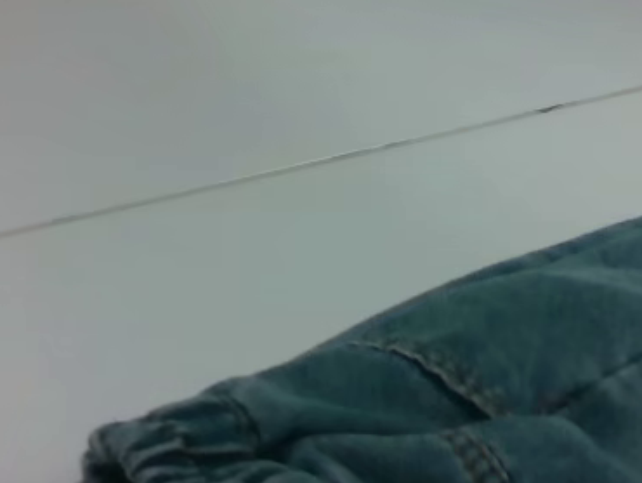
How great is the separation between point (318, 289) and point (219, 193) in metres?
0.086

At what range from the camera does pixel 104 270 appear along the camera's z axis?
1.324 feet

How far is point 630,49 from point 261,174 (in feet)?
1.079

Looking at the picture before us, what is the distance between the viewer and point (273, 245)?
43.3 centimetres

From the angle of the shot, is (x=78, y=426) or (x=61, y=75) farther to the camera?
(x=61, y=75)

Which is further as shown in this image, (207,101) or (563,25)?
(563,25)

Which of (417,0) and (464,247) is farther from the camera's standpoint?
(417,0)

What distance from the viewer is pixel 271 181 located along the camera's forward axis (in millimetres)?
485

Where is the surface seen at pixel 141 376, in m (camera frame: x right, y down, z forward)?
(-0.059, 0.045, 0.347)

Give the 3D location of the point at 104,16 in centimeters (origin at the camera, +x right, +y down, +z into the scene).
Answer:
(-13.9, -14.5, 67.5)

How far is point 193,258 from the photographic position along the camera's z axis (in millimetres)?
418

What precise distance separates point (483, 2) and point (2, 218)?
1.482 ft

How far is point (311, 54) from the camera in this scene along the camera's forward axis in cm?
64.5

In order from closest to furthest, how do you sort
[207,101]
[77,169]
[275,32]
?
[77,169], [207,101], [275,32]

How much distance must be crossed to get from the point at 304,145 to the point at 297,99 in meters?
0.059

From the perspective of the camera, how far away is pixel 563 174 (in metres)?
0.526

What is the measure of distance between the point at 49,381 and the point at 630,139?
0.356m

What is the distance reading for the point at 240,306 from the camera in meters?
0.391

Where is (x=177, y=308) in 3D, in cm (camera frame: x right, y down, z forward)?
(-5.3, 2.5, 38.5)

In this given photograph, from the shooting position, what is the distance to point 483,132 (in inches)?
22.05

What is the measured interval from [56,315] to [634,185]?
11.42 inches

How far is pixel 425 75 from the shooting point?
0.629m

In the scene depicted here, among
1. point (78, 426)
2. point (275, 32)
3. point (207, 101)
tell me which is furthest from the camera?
point (275, 32)
